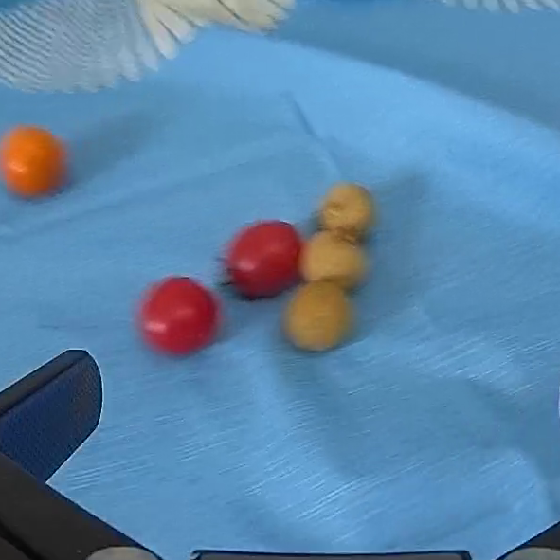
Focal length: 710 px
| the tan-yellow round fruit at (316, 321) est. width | 25 millimetres. |
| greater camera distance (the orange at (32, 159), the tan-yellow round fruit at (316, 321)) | The orange. |
